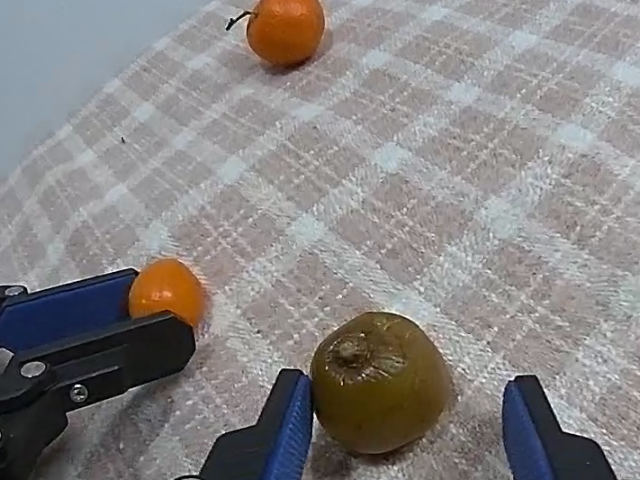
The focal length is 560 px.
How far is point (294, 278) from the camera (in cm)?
17.0
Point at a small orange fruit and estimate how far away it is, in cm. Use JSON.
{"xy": [285, 22], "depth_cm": 22.5}
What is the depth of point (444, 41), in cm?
22.2
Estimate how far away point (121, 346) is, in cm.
13.4
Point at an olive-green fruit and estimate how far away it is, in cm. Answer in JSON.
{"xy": [380, 379], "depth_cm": 11.5}
